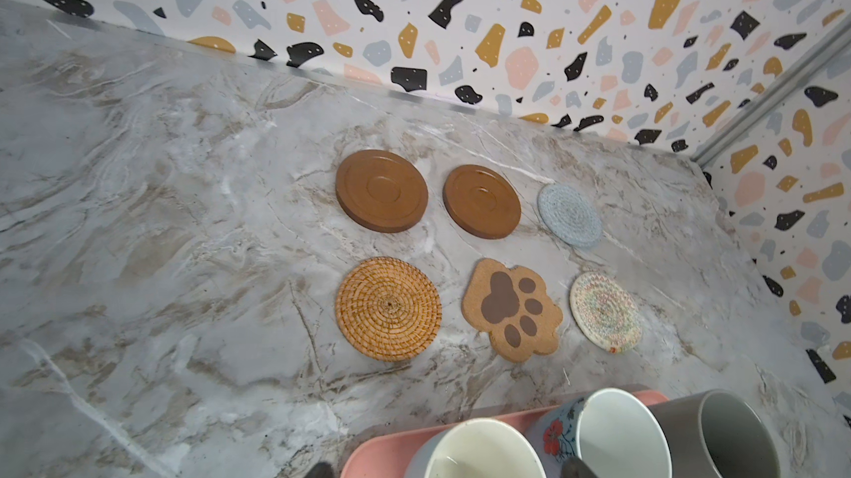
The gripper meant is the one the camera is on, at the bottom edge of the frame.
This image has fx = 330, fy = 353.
- how much to nudge the hand left or right for the paw-shaped coaster at (x=509, y=308)
- Maybe 7.2cm to the right.
- From the fingertips, how far forward (along the gripper axis) is the paw-shaped coaster at (x=509, y=308)?
- I'd say 26.7cm.
- Which way must you shift to be aligned with the light blue mug at (x=605, y=429): left or right?
- right
- By how much should the gripper move forward to bring its tips level with the light blue mug at (x=605, y=429)?
- Looks like 13.5cm.
